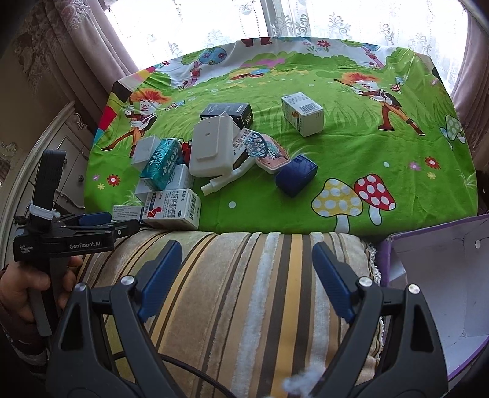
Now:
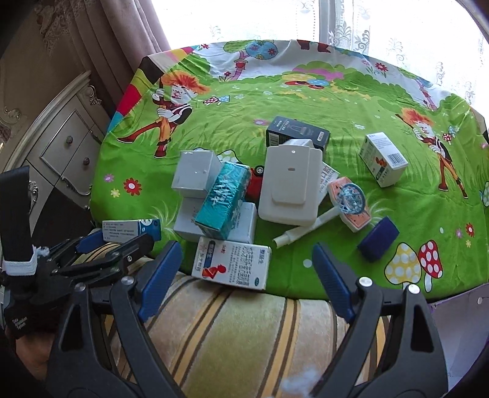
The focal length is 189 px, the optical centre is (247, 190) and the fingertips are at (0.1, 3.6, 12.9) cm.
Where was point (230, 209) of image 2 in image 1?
[160, 165]
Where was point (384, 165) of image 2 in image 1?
[297, 115]
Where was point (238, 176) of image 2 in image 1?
[168, 145]
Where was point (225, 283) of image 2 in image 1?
[161, 220]
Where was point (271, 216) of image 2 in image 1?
[197, 171]
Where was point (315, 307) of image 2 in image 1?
[233, 234]
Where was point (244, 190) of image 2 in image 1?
[173, 154]
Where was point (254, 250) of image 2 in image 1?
[179, 192]
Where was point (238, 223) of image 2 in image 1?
[173, 178]
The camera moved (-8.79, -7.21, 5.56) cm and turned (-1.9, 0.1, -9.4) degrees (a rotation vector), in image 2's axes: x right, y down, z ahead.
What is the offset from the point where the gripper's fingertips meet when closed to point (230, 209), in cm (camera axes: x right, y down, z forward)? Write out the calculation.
In image 1: (160, 165)
Lens distortion: too large to triangulate
Depth ≈ 16.2 cm
Right of the camera = (x - centre x) · depth / focal length = (230 - 247) · 16.2 / 189 = -1.5 cm
Down from the camera = (y - centre y) · depth / focal length = (209 - 190) · 16.2 / 189 = 1.6 cm
From the fingertips = (right, down, depth) - fingertips = (-1.5, 1.6, 16.2) - (0.1, 3.6, 12.9) = (-1.6, -2.0, 3.3) cm
Would closing now pinch that exact spot? no
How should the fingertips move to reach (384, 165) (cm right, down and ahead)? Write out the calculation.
In image 1: (297, 115)
Lens distortion: too large to triangulate
Depth ≈ 19.8 cm
Right of the camera ≈ 17.9 cm
Down from the camera ≈ -3.3 cm
From the fingertips = (right, down, depth) - fingertips = (17.9, -3.3, 19.8) - (0.1, 3.6, 12.9) = (17.8, -6.9, 6.9) cm
Would closing now pinch that exact spot? no
